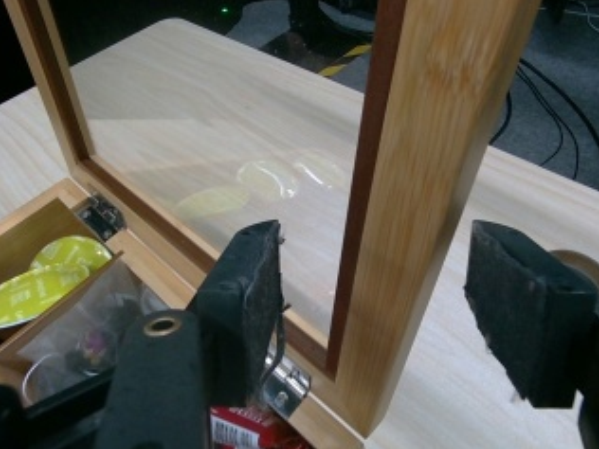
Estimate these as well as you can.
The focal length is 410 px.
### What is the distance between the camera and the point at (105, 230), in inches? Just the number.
9.2

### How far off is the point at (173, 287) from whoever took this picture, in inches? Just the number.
7.9

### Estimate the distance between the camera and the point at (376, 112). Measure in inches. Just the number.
3.1

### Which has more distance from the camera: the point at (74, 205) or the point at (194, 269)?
point at (74, 205)

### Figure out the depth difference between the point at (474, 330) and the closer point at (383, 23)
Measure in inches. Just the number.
6.6

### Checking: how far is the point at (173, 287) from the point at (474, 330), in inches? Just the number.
6.8

